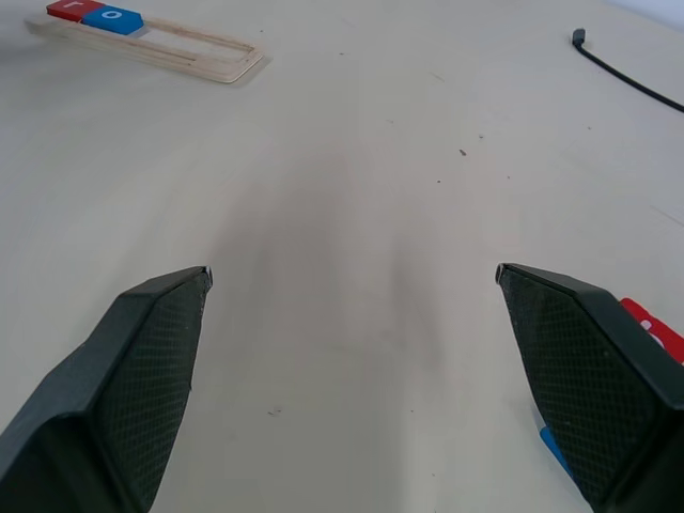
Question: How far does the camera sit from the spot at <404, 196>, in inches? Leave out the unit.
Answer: 10

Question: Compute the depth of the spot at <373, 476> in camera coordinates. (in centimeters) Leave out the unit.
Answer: 14

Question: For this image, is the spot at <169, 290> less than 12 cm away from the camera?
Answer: yes

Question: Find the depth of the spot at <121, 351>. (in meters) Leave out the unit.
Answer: 0.06

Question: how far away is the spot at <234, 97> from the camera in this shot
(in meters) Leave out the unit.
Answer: 0.29

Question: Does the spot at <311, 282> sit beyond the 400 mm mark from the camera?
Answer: no

